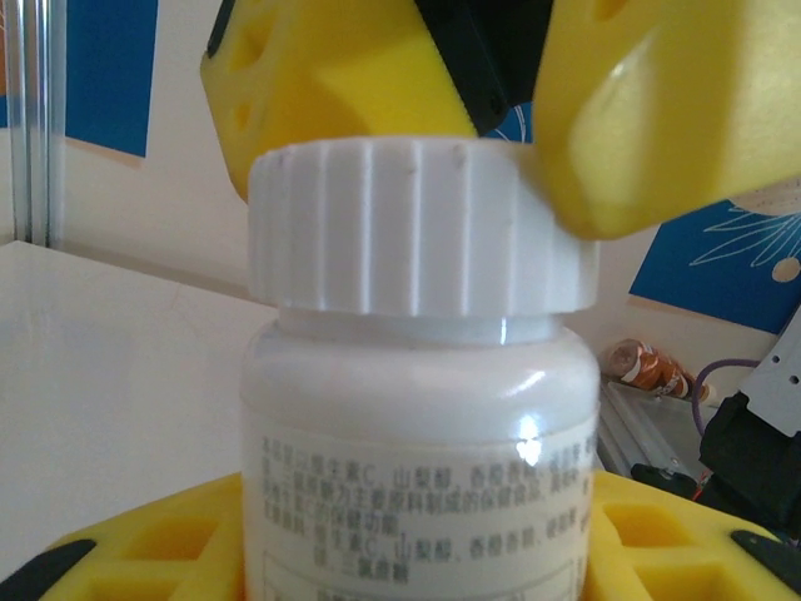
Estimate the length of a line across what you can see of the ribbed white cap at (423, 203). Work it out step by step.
Actual size ~ 1.7 cm
Endpoints: (421, 318), (425, 138)
Apparent size = sqrt((425 - 421)**2 + (318 - 138)**2) = 180 px
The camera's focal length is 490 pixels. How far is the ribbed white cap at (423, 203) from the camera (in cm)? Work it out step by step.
Depth = focal length * actual size / apparent size = 490 * 1.7 / 180 = 4.6 cm
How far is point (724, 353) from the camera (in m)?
0.694
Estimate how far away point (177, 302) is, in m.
0.563
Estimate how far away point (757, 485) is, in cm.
35.5
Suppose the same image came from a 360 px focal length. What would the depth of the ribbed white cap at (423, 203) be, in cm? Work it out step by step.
Depth = focal length * actual size / apparent size = 360 * 1.7 / 180 = 3.4 cm
